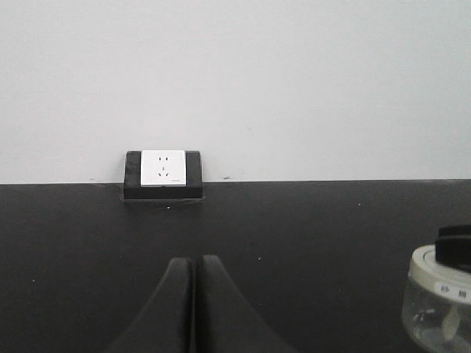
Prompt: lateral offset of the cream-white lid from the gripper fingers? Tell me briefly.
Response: 21.0cm to the right, roughly.

